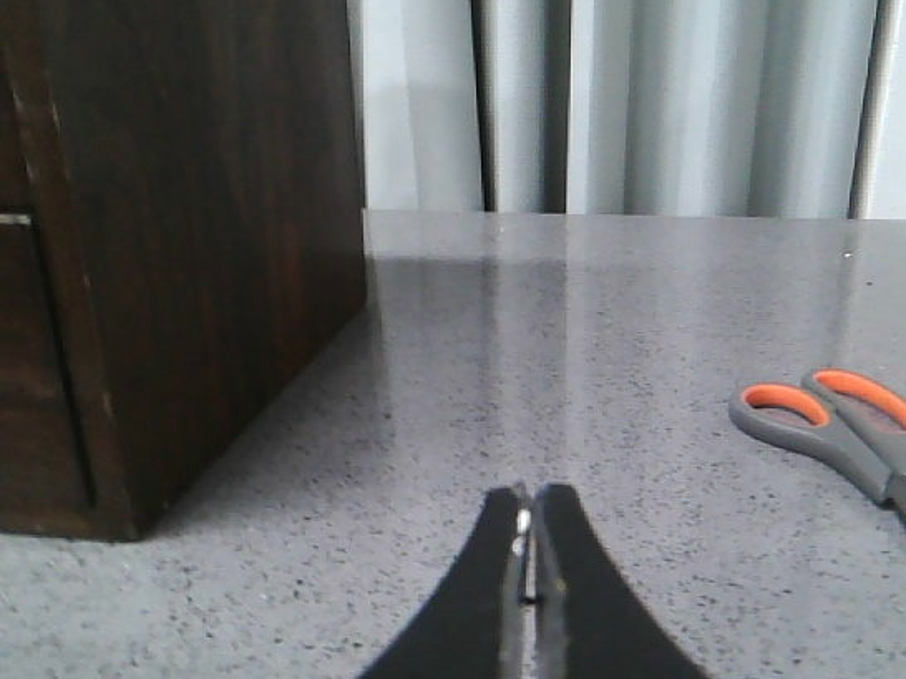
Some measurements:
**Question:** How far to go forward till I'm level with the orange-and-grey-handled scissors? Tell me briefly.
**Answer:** About 17.8 cm.

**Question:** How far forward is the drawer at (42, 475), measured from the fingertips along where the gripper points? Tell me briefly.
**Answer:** Still 14.2 cm.

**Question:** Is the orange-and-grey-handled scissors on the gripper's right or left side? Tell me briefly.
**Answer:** Should be right.

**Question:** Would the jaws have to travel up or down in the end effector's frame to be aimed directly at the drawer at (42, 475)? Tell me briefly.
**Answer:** Go down.

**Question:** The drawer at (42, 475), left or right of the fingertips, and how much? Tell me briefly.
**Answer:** Estimate: 16.4 cm to the left.

